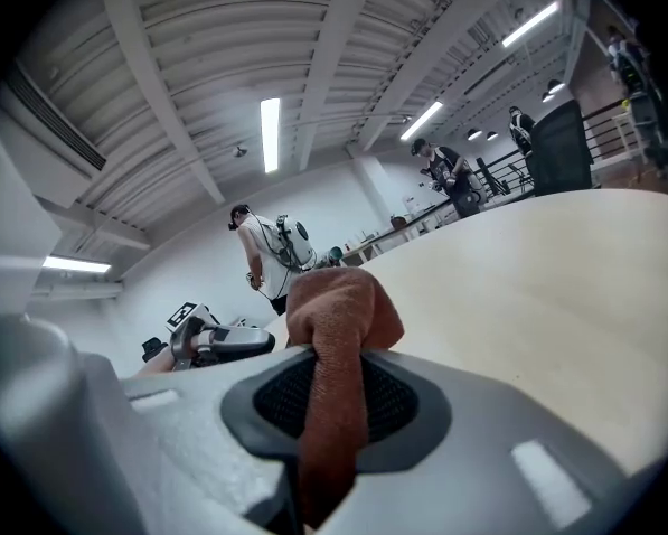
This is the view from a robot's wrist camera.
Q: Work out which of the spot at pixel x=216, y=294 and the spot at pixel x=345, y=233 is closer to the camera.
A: The spot at pixel x=216, y=294.
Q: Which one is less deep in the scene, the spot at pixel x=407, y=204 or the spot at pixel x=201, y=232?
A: The spot at pixel x=201, y=232.
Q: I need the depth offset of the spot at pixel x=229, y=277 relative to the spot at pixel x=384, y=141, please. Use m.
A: About -0.89 metres.
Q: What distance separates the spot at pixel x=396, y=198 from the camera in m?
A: About 3.60 metres.
